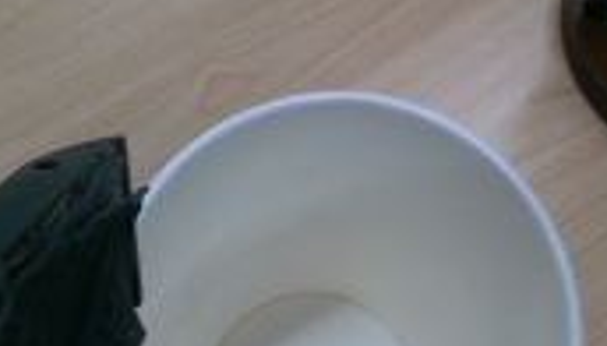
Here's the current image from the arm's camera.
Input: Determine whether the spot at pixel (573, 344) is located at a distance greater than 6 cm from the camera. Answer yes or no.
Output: Yes
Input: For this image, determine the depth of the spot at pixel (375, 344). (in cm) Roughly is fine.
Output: It's roughly 20 cm from the lens.
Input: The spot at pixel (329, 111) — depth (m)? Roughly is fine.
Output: 0.14 m or so.
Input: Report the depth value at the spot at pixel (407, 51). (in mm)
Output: Somewhere near 246 mm.
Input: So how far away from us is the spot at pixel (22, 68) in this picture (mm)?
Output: Roughly 235 mm from the viewpoint.
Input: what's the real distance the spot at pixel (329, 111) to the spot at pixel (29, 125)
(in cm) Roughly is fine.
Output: Roughly 12 cm in a straight line.
